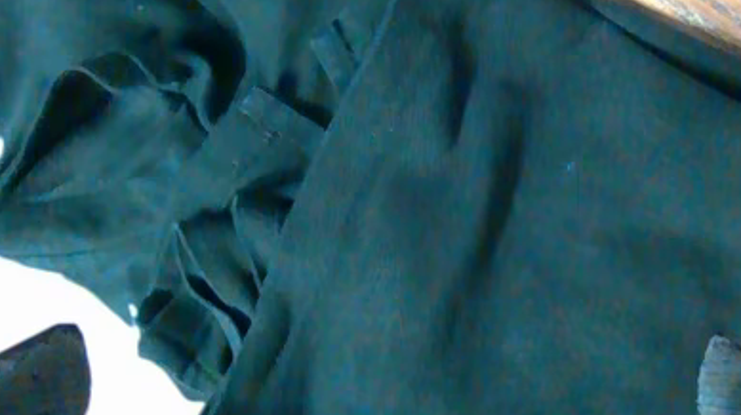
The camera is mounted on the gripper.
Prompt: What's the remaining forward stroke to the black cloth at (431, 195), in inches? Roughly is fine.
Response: 4

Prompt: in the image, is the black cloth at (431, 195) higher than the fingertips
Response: yes

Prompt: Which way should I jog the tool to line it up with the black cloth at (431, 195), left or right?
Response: right

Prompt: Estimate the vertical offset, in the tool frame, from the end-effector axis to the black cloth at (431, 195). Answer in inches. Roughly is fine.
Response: down: 1

